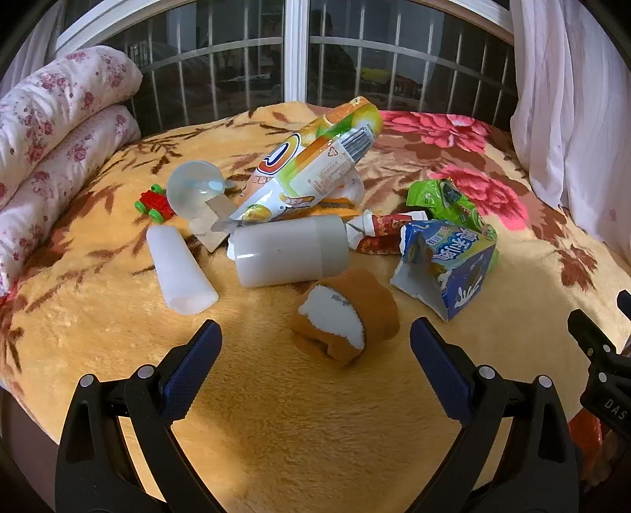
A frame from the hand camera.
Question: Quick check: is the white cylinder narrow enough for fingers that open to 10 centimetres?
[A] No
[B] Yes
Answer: B

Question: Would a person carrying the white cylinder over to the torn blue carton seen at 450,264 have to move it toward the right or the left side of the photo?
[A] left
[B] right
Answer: B

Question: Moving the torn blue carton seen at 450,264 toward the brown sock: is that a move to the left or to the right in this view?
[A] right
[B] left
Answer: B

